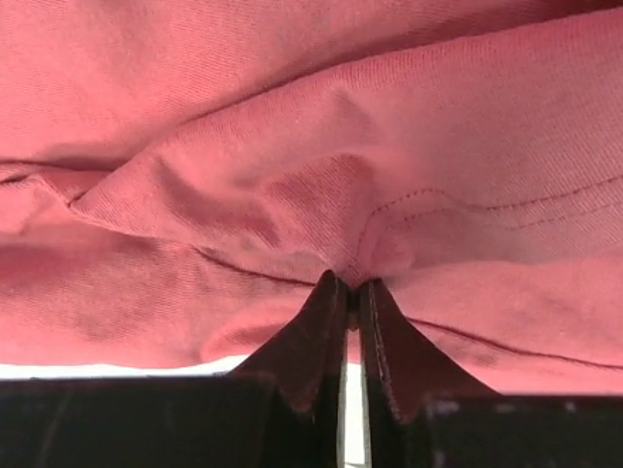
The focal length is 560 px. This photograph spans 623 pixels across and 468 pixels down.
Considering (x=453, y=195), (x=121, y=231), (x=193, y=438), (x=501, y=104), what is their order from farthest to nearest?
(x=121, y=231), (x=453, y=195), (x=501, y=104), (x=193, y=438)

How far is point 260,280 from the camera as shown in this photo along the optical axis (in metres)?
0.16

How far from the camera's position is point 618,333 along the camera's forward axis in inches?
5.84

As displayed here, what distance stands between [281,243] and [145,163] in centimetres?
3.8

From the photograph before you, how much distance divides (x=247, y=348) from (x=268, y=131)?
0.08 metres

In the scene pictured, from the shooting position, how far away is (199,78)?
126 mm

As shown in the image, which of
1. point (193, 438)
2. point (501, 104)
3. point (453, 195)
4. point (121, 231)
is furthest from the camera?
point (121, 231)

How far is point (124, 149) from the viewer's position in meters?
0.15

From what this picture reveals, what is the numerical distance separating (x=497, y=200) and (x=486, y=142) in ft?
0.05

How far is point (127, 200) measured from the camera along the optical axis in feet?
0.46

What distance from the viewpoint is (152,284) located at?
0.16m

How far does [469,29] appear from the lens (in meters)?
0.11

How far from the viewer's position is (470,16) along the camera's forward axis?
105 mm

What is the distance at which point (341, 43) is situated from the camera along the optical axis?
0.375 ft

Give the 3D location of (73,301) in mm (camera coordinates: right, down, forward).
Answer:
(-64, 18, 157)

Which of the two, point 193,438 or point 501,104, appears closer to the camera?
point 193,438

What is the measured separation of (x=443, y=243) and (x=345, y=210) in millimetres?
26

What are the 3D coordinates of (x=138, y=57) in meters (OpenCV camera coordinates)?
(-0.038, -0.039, 0.125)

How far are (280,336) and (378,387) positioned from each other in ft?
0.09

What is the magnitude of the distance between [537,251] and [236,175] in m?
0.07

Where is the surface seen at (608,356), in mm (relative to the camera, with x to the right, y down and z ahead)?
(85, 35, 153)

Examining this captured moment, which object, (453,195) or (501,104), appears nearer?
(501,104)
